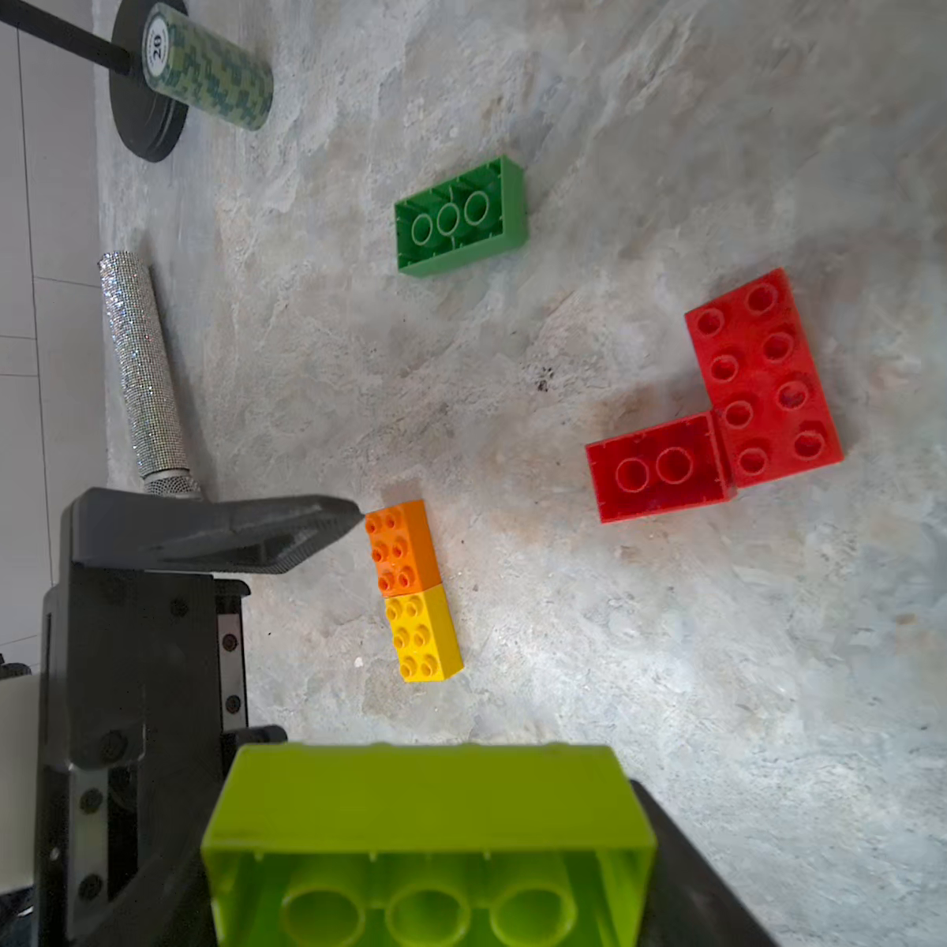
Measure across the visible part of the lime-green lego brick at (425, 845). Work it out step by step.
Physical size ~ 5.9 cm
Edges: (203, 845), (656, 845)
Apparent size = 656 - 203 = 453 px
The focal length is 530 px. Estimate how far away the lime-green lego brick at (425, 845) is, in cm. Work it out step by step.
Distance from the camera = focal length * physical size / apparent size = 530 * 5.9 / 453 = 6.9 cm
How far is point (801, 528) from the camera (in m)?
0.20
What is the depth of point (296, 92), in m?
0.35
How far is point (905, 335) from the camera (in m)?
0.18
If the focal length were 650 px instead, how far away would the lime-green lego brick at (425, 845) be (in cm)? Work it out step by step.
Distance from the camera = focal length * physical size / apparent size = 650 * 5.9 / 453 = 8.5 cm
